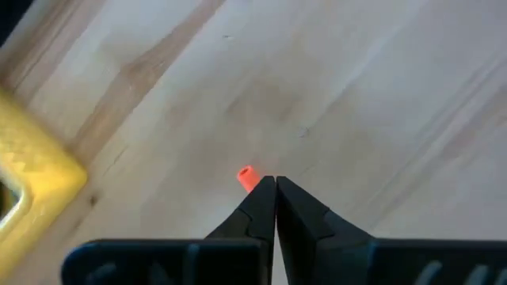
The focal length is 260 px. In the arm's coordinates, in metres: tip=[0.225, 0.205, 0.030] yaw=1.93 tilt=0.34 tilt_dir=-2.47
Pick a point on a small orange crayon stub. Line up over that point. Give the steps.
Small orange crayon stub: pixel (246, 177)
Where the gripper would land: (280, 174)
Error right in the picture ≈ -0.020 m
Error up in the picture ≈ -0.001 m
Picture right, in the arm's axes = (cos(yaw), sin(yaw)) = (cos(1.93), sin(1.93)) = (-0.352, 0.936)
Picture up, in the arm's axes = (-sin(yaw), cos(yaw)) = (-0.936, -0.352)
Move = error right × picture right + error up × picture up = -0.020 × (-0.352, 0.936) + (-0.001) × (-0.936, -0.352) = (0.008, -0.018) m
Goal = tip + move = (0.225, 0.205) + (0.008, -0.018) = (0.233, 0.187) m
Distance to move = √(0.008² + (-0.018)²) = 0.01970 m
Already lined up (within 0.02 m)? 0.01970 < 0.02, so yes
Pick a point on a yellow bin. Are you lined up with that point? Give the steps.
Yellow bin: pixel (32, 186)
Where the gripper would land: (280, 174)
Error right in the picture ≈ -0.139 m
Error up in the picture ≈ -0.004 m
Picture right, in the arm's axes = (cos(yaw), sin(yaw)) = (cos(1.93), sin(1.93)) = (-0.352, 0.936)
Picture up, in the arm's axes = (-sin(yaw), cos(yaw)) = (-0.936, -0.352)
Move = error right × picture right + error up × picture up = -0.139 × (-0.352, 0.936) + (-0.004) × (-0.936, -0.352) = (0.053, -0.129) m
Goal = tip + move = (0.225, 0.205) + (0.053, -0.129) = (0.278, 0.076) m
Distance to move = √(0.053² + (-0.129)²) = 0.139 m
Lined up (within 0.02 m)? 0.139 ≥ 0.02, so no
